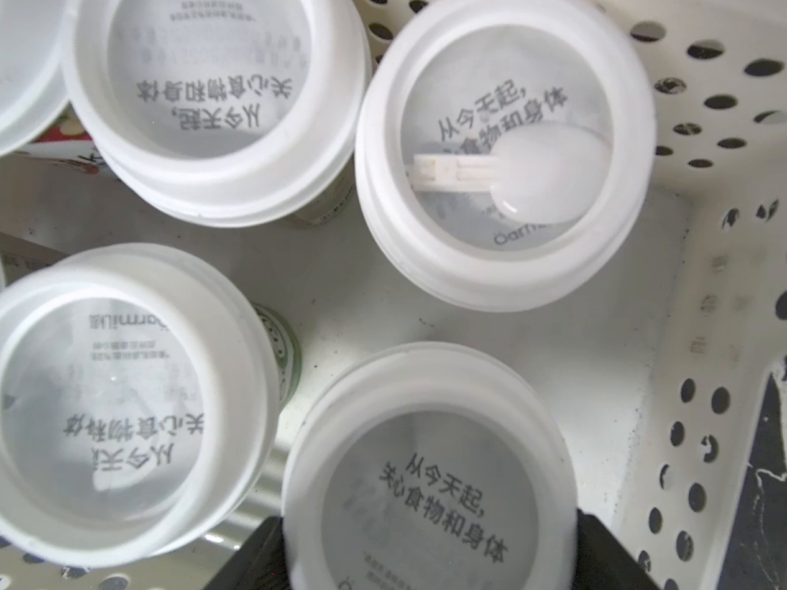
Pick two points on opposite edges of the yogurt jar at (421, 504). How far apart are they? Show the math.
Actual size ≈ 5.8 cm
Edges: (283, 504), (575, 504)
Size in pixels = 575 − 283 = 292 px
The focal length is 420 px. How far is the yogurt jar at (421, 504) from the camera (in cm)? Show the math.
Distance from the camera = focal length × actual size / size in pixels = 420 × 5.8 / 292 = 8.3 cm
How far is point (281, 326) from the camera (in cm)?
16.6
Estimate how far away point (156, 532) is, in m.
0.095
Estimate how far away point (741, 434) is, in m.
0.120
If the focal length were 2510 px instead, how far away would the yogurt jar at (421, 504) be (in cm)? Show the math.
Distance from the camera = focal length × actual size / size in pixels = 2510 × 5.8 / 292 = 49.9 cm
